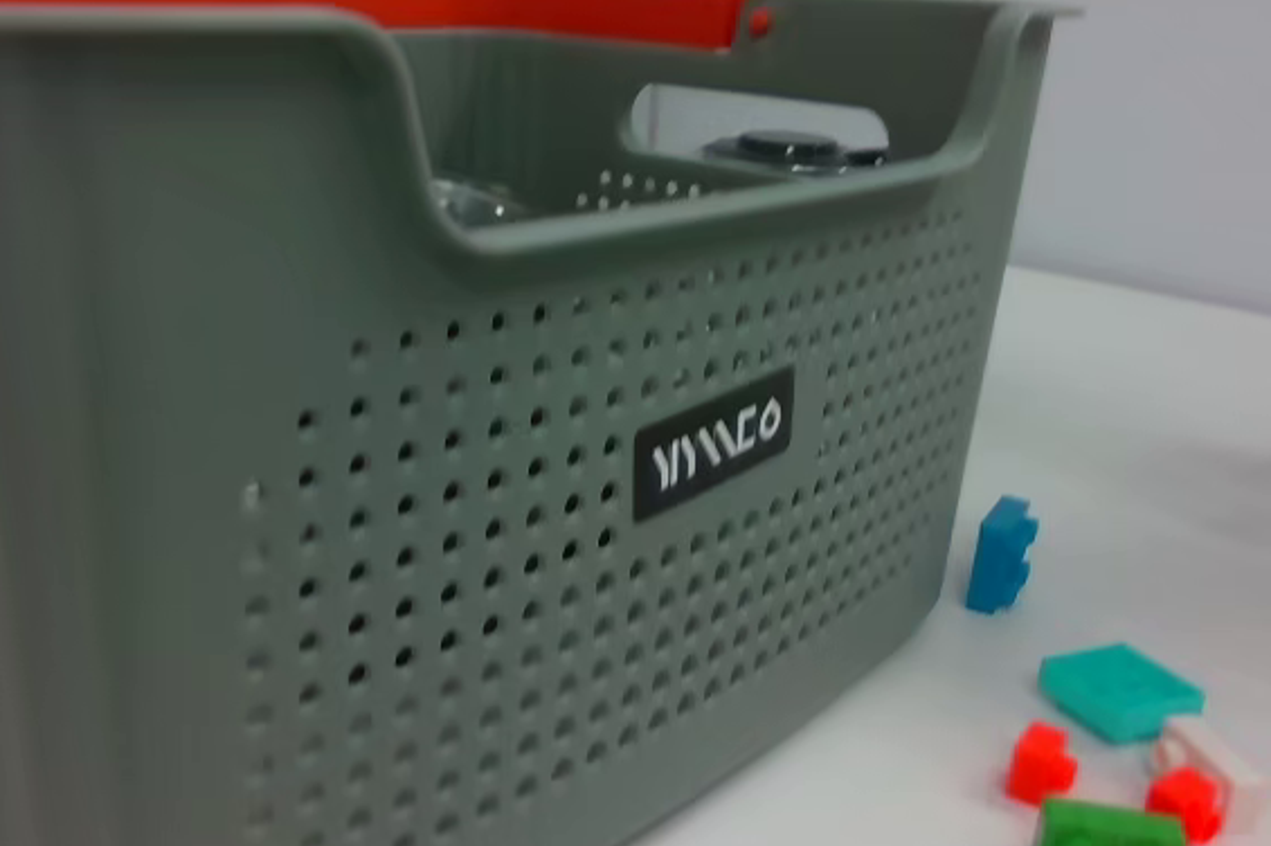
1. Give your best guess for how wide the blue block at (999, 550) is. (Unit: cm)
approximately 1.9 cm
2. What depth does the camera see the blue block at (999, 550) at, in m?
approximately 0.450 m
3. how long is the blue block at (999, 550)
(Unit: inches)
approximately 1.6 in
